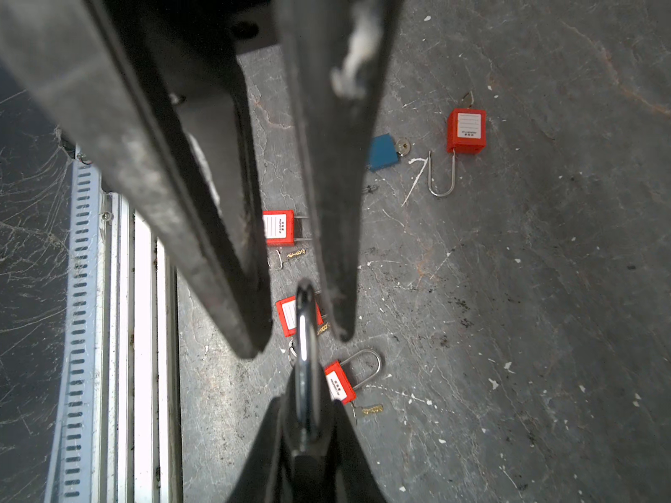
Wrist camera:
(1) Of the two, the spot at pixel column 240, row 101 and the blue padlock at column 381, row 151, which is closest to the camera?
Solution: spot at pixel column 240, row 101
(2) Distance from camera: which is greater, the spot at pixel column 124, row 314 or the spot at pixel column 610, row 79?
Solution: spot at pixel column 610, row 79
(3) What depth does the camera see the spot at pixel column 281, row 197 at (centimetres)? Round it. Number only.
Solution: 36
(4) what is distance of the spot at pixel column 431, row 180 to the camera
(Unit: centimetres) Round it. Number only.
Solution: 37
